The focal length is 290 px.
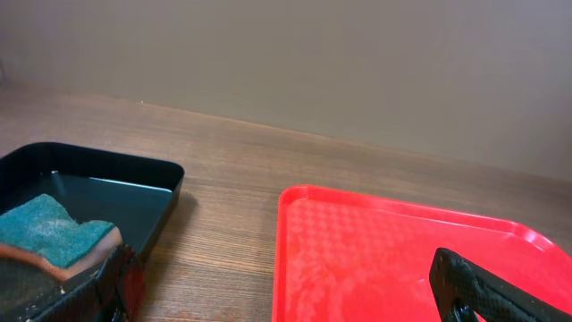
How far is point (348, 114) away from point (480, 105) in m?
0.272

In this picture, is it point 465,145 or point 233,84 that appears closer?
point 233,84

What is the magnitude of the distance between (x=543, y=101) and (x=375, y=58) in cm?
36.7

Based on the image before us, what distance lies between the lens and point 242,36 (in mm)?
526

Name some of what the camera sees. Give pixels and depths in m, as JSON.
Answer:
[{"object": "tray", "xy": [375, 241], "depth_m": 0.367}]

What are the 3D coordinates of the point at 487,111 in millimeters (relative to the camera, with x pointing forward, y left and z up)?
(598, -418, 105)

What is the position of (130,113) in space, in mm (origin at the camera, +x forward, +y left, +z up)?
(536, 291, 91)

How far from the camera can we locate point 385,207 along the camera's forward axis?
42.7 cm

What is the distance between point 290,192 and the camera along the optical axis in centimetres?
40.1

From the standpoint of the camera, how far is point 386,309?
0.286 m

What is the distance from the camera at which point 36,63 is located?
0.550 metres

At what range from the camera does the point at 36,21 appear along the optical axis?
513 mm

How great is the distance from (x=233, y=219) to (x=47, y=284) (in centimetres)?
18.0

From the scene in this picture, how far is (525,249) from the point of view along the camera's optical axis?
41.8 cm

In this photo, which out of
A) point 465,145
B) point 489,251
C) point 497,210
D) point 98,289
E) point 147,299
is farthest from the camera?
point 465,145

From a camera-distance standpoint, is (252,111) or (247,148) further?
(252,111)

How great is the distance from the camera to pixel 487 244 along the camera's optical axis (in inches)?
16.17

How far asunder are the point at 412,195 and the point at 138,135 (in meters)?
0.466
